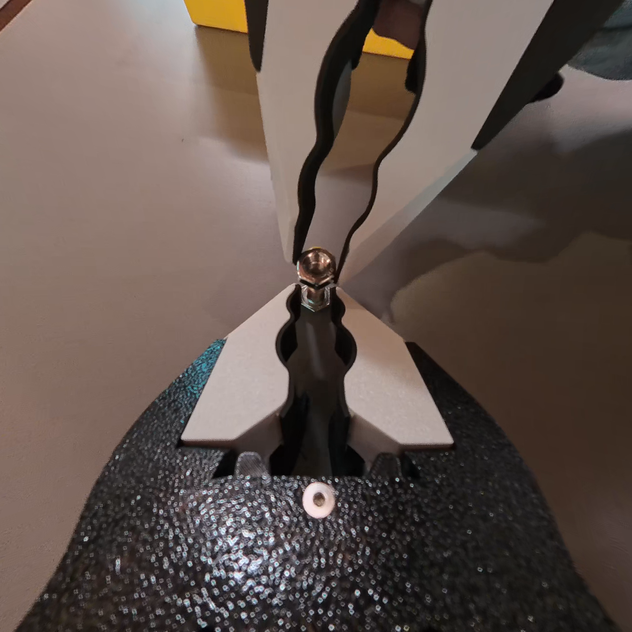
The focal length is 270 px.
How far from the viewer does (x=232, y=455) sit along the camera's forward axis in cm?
6.2

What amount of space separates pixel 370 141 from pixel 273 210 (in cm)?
9.3

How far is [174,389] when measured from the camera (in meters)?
0.08

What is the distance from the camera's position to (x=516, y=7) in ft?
0.20

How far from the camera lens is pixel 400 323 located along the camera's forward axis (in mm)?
152

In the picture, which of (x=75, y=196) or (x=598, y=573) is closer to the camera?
(x=598, y=573)

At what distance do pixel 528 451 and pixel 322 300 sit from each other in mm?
127

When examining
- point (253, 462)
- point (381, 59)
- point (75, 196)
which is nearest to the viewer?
point (253, 462)

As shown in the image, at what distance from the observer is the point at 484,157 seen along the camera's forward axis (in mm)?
194

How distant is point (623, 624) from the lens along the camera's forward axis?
0.11m

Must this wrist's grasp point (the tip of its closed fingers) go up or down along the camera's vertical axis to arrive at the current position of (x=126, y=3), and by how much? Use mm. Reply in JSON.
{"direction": "up", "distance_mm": 276}

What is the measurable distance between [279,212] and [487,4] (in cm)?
7.7

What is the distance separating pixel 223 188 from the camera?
0.18 m

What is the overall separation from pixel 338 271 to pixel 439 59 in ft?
0.23

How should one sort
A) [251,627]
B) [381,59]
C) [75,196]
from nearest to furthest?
[251,627], [75,196], [381,59]

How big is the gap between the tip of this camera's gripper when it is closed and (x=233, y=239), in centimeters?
6.5

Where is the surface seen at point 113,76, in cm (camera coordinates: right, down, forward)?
(-16.4, -19.5, 21.5)

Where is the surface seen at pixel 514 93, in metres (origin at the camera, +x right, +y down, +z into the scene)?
(0.050, -0.057, 0.067)

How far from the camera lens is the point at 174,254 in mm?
164

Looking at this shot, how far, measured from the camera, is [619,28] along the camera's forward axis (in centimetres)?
13.2

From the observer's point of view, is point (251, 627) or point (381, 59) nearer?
point (251, 627)

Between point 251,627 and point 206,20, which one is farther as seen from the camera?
point 206,20

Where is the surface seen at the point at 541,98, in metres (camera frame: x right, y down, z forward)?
(0.179, -0.172, 0.210)

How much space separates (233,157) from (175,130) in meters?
0.05

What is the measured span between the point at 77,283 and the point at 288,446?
0.15m

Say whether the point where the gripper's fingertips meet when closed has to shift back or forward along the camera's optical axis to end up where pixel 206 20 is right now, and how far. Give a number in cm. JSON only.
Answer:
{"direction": "forward", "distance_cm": 7.9}

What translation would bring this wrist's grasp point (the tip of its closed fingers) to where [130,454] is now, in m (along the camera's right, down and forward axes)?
(-0.043, 0.047, -0.092)
